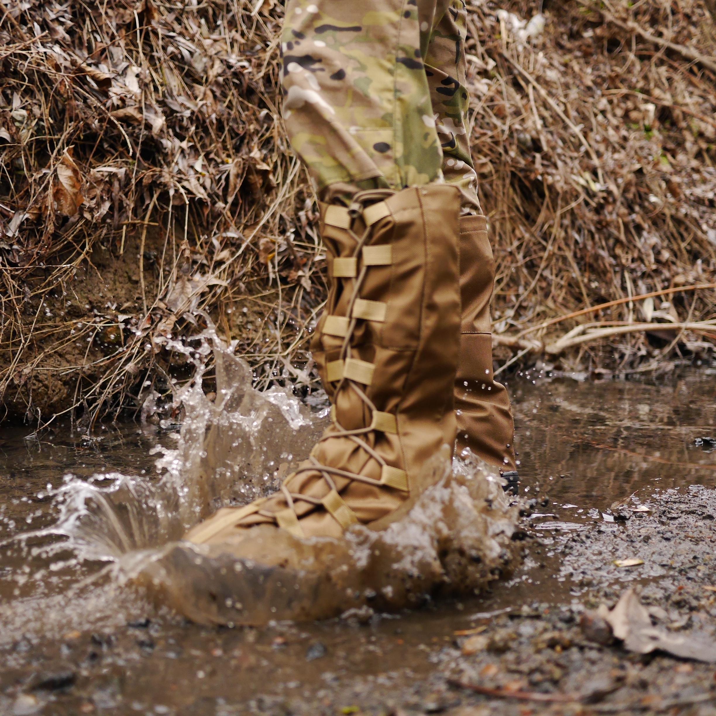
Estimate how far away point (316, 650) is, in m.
2.921
